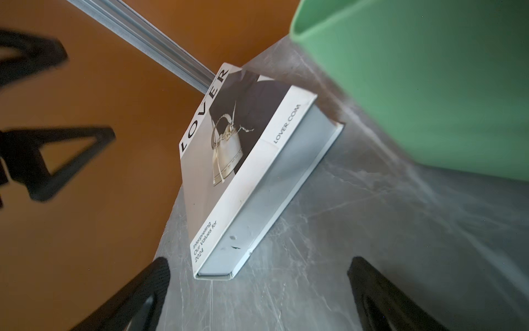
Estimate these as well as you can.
> Verify: TCP axis passes within 20 mm of the thick white book @ x=259, y=136.
Nope.
